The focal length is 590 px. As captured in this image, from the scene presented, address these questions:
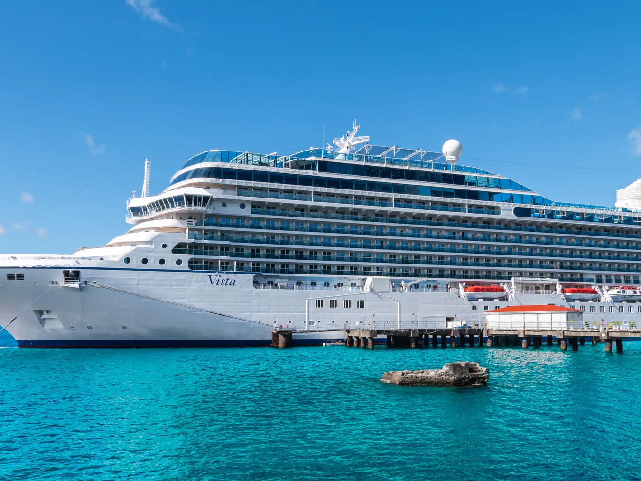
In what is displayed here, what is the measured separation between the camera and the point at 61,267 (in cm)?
4337

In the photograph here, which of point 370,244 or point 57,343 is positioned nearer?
point 57,343

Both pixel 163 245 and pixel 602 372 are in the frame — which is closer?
pixel 602 372

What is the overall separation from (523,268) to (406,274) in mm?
13513

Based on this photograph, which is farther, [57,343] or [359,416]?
[57,343]

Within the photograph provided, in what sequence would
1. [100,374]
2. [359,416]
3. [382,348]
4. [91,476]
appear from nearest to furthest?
[91,476] < [359,416] < [100,374] < [382,348]

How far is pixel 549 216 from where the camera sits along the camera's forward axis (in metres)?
62.6

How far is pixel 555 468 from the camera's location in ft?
48.0

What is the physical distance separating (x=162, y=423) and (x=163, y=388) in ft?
26.8

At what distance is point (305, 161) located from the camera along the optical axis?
5607 centimetres

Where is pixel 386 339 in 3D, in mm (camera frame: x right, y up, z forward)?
(6243, -9132, 53093)

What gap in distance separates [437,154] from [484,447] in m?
48.7

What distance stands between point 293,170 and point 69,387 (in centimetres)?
3022

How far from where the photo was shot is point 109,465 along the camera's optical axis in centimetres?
1614

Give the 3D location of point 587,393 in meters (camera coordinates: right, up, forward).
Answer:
(12.86, -7.36, 26.73)

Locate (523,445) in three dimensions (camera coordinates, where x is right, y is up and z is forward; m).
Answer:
(6.22, -6.26, 17.11)

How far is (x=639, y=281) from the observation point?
6414 cm

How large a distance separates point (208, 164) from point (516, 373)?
31241 millimetres

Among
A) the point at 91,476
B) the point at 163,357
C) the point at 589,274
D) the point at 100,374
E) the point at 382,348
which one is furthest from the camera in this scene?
the point at 589,274

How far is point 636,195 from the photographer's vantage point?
239 ft

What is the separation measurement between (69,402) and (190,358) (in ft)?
53.8

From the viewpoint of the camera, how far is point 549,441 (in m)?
17.5

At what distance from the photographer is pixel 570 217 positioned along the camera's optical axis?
207 ft
